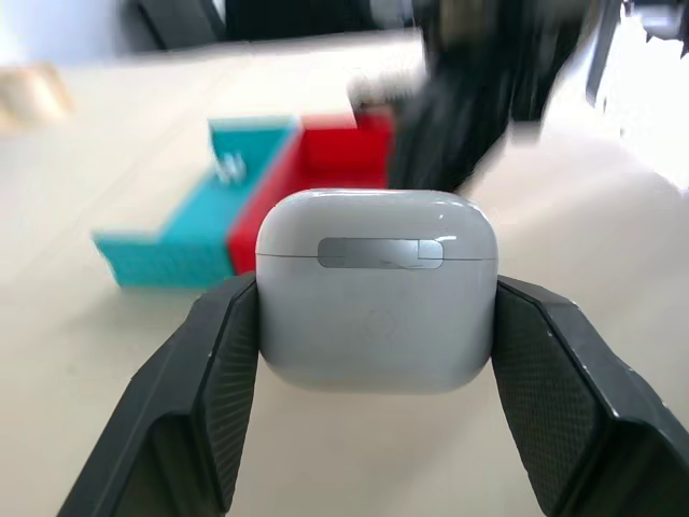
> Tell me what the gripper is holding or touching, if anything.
The gripper is holding a white, rounded earbud case between its two black fingers.
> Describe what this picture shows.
Two black gripper fingers hold a glossy white earbud case above a pale tabletop, with a teal bin, a red bin and a dark object blurred in the background.
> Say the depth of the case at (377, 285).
3.4 inches
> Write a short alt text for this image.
A white earbud case held between black gripper fingers, with blurred teal and red bins behind it.
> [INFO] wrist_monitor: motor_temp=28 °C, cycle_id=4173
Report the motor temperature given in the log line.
The motor temperature is 28 °C.
